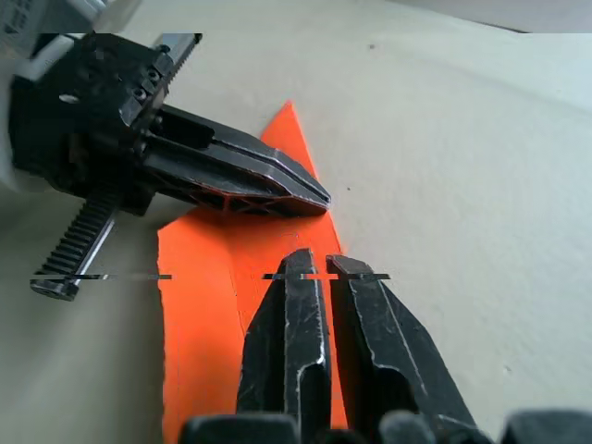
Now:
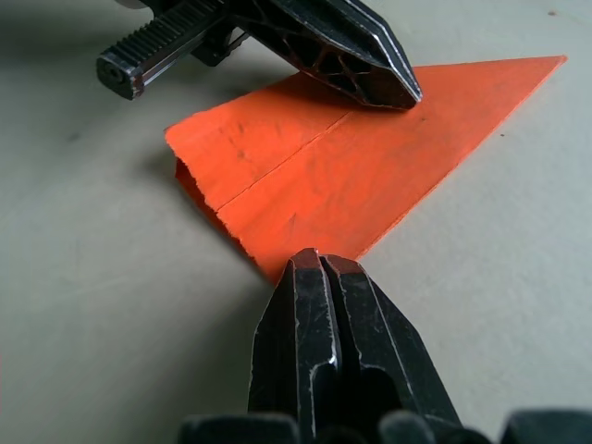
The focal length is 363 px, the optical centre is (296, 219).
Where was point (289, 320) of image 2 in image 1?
on the gripper
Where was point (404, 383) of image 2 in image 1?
on the gripper
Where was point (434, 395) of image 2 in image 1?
on the gripper
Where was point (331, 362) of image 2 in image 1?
on the gripper
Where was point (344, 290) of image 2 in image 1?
on the gripper
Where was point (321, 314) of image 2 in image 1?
on the gripper
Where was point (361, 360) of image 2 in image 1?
on the gripper
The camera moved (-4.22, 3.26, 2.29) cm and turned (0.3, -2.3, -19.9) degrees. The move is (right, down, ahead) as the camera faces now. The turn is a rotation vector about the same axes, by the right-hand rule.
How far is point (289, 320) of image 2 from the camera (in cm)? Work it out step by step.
In image 1: it moves with the camera, so can't triangulate
Depth by eye ~ 6.6 cm
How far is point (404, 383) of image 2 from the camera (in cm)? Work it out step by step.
In image 1: it moves with the camera, so can't triangulate
Depth by eye ~ 5.6 cm
